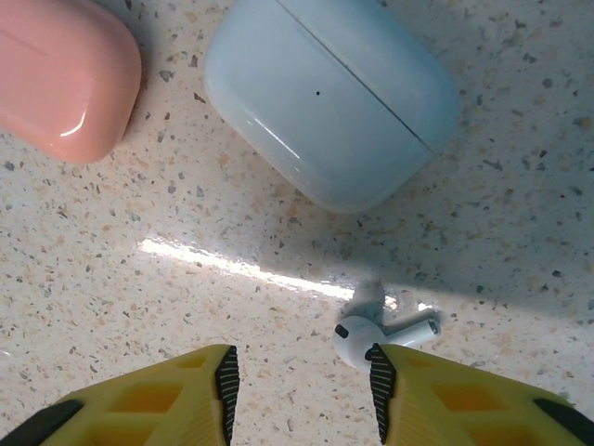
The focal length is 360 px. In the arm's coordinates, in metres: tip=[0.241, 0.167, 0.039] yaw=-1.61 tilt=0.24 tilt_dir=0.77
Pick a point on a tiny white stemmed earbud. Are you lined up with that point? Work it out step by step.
Tiny white stemmed earbud: pixel (376, 332)
Where the gripper would land: (319, 304)
Error right in the image ≈ 0.019 m
Error up in the image ≈ -0.006 m
Image right, in the arm's axes = (cos(yaw), sin(yaw)) = (cos(-1.61), sin(-1.61)) = (-0.039, -0.999)
Image up, in the arm's axes = (-sin(yaw), cos(yaw)) = (0.999, -0.039)
Move = error right × image right + error up × image up = 0.019 × (-0.039, -0.999) + (-0.006) × (0.999, -0.039) = (-0.007, -0.019) m
Goal = tip + move = (0.241, 0.167) + (-0.007, -0.019) = (0.234, 0.148) m
Distance to move = √((-0.007)² + (-0.019)²) = 0.02025 m
Lined up (within 0.02 m)? 0.02025 ≥ 0.02, so no
